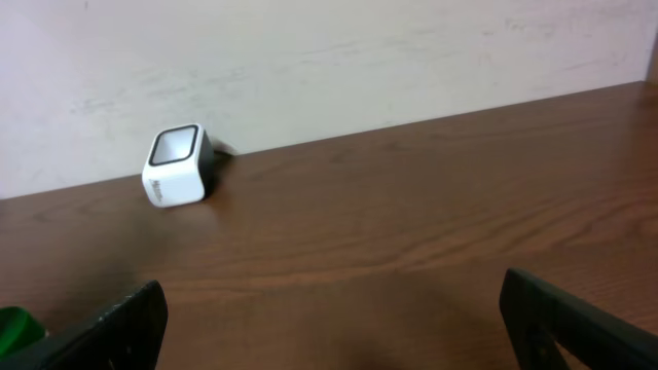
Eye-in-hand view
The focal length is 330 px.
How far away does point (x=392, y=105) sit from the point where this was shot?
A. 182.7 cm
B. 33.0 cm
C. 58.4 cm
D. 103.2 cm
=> C
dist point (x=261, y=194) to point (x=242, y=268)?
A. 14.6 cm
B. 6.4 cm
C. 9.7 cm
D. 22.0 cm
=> A
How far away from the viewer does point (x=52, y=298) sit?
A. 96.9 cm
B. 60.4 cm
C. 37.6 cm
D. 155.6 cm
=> C
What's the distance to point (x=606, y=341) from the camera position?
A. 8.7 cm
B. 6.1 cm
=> B
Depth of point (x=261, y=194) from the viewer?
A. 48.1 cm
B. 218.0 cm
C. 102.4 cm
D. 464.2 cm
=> A
